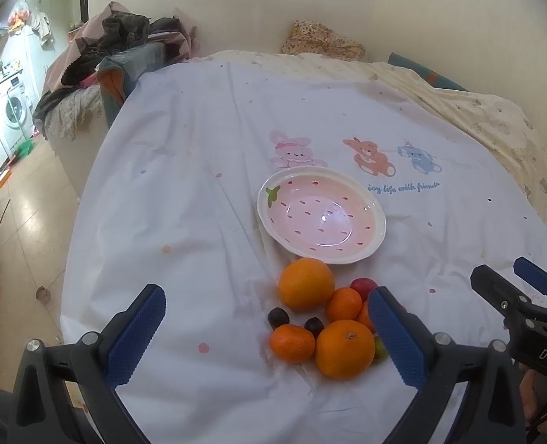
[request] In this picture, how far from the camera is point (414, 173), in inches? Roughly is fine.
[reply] Approx. 18in.
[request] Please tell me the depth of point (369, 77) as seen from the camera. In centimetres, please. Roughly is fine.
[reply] Approx. 100cm.
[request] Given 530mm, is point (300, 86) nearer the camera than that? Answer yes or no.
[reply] No.
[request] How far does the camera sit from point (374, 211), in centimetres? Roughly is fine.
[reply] Approx. 36cm.
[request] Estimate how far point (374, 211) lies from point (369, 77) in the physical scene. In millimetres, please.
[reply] Approx. 1023mm.
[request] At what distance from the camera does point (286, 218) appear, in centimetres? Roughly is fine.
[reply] Approx. 36cm.
